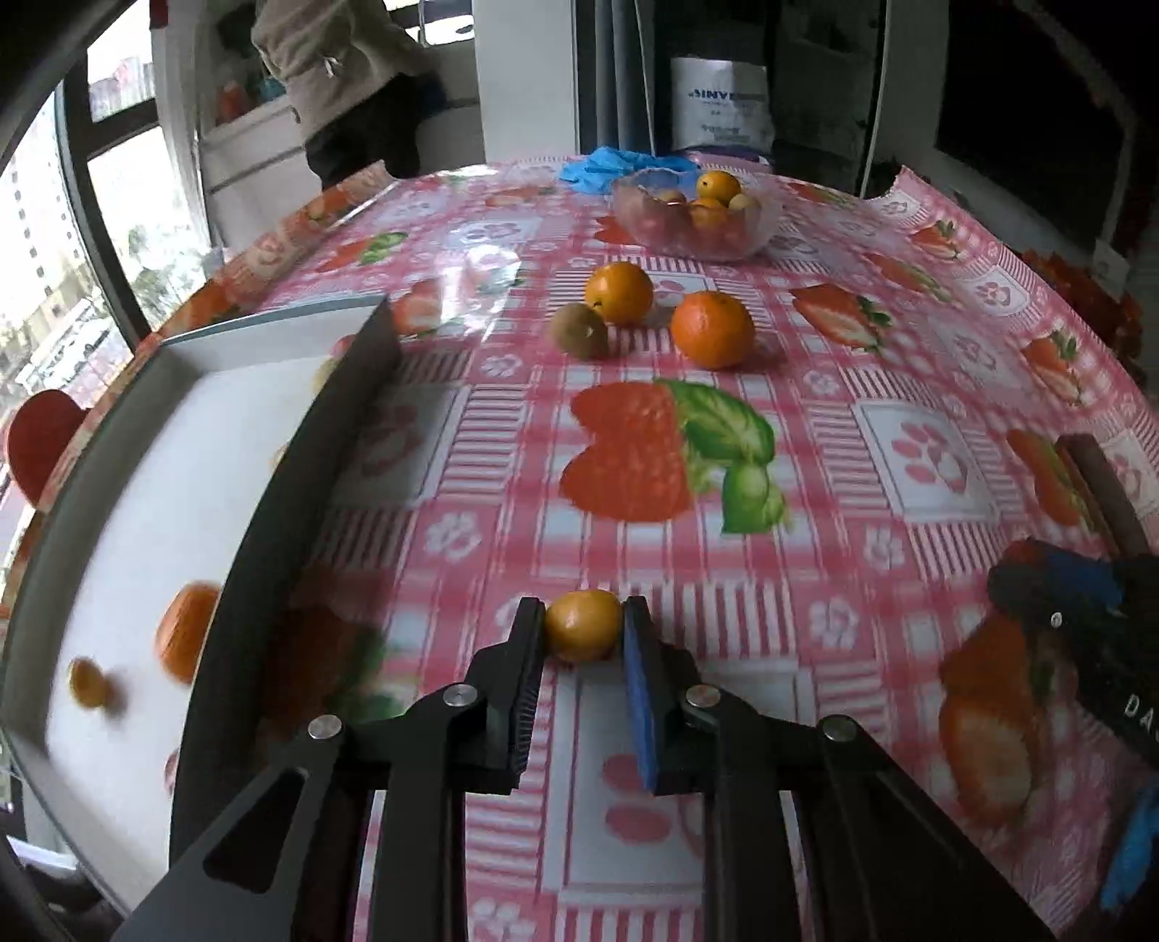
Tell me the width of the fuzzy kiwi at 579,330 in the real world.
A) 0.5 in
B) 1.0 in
B
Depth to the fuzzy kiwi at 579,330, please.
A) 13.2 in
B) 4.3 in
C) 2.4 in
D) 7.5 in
D
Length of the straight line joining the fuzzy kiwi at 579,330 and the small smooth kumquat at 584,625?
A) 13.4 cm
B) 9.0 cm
A
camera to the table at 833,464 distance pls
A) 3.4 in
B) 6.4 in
B
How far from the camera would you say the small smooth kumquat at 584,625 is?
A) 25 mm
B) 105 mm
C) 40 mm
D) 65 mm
B
